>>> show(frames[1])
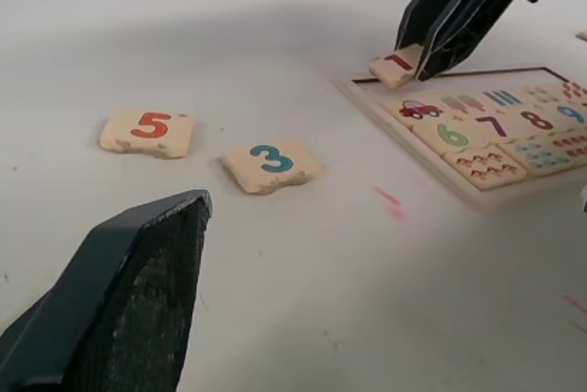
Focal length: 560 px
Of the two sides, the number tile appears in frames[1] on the left.
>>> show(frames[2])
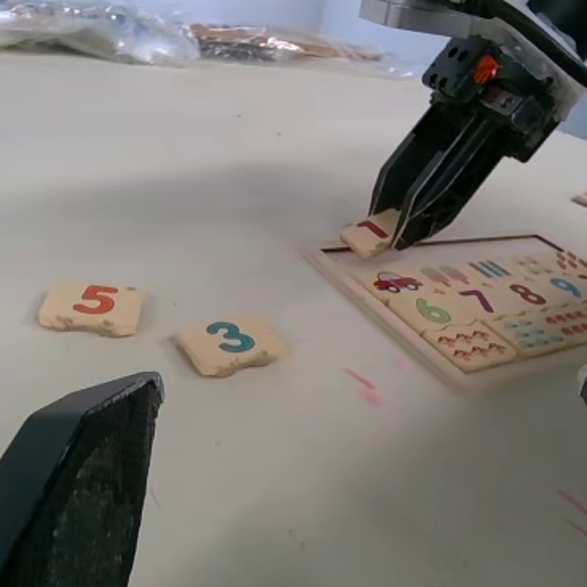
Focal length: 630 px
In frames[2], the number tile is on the left.
